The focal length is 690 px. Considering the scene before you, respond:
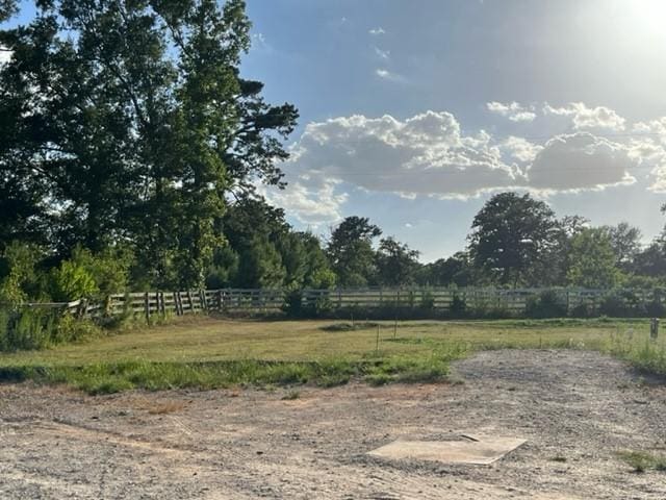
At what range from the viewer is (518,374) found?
504 inches

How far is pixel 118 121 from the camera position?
3281cm

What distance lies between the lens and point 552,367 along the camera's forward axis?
543 inches

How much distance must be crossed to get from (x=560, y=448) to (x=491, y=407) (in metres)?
2.33

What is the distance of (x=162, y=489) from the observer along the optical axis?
590 cm

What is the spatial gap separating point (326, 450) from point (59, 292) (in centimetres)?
1746

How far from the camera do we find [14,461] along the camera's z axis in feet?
22.9

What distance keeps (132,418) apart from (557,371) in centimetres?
790

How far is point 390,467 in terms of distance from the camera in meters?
6.60

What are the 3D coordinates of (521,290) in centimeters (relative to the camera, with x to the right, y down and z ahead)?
(986, 209, 3625)

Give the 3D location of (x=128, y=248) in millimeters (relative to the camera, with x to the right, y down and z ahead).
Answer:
(-9774, -75, 33188)

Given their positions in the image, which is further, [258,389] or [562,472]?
[258,389]

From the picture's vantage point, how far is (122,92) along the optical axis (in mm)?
33312

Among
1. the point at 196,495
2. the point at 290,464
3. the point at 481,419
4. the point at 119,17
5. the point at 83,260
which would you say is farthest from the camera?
the point at 119,17

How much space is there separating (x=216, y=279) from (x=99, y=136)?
1365 centimetres

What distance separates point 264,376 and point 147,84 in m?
24.2

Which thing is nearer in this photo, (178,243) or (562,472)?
(562,472)

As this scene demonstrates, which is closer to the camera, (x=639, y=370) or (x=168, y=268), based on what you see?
(x=639, y=370)

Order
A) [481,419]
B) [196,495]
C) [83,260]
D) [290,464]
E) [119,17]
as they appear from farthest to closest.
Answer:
[119,17], [83,260], [481,419], [290,464], [196,495]

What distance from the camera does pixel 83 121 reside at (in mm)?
32062

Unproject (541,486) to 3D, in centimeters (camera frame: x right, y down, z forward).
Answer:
(179, 203, 594)

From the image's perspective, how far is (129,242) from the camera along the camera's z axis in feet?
111

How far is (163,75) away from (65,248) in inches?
377
